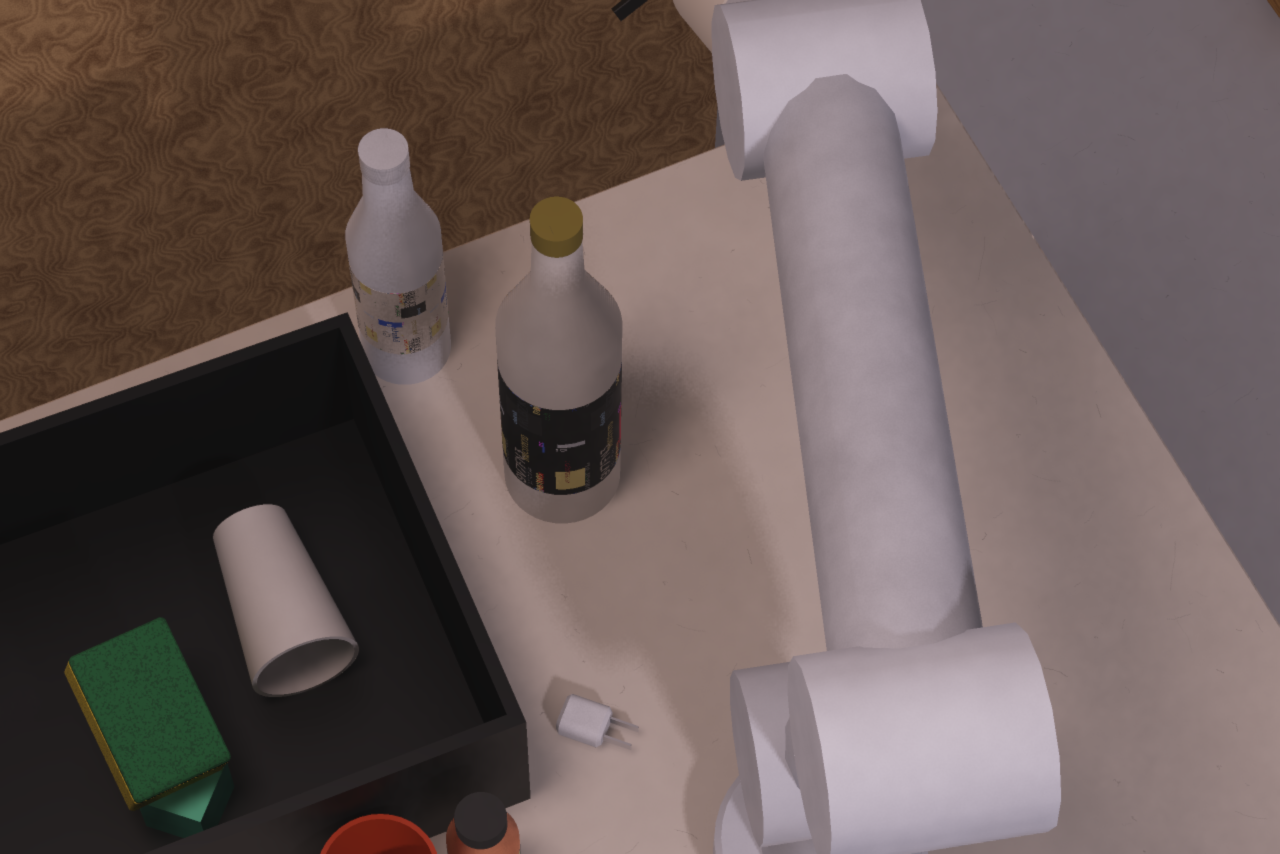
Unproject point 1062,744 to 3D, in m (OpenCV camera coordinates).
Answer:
(0.263, 0.198, 1.741)

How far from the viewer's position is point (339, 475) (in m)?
1.823

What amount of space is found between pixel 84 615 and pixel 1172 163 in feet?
4.450

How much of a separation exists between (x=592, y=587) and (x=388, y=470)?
15.2 cm

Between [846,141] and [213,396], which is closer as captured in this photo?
[846,141]

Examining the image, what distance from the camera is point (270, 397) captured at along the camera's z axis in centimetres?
177.8

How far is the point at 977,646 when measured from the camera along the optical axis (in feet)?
4.186

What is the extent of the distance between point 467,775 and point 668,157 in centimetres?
104.6

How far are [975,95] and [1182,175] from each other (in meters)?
0.218

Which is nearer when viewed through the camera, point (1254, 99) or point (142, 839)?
point (142, 839)

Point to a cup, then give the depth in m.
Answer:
(280, 604), 1.704 m

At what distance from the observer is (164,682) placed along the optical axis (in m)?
1.645

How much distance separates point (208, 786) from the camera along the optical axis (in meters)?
1.673

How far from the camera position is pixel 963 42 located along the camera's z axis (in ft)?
9.204

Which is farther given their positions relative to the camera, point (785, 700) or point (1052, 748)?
point (785, 700)

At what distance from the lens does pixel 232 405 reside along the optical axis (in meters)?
1.767

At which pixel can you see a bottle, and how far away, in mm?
(482,827), 1588 mm

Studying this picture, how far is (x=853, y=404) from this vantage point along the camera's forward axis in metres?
1.368

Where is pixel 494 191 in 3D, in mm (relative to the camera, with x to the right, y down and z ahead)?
(-130, -210, 2497)
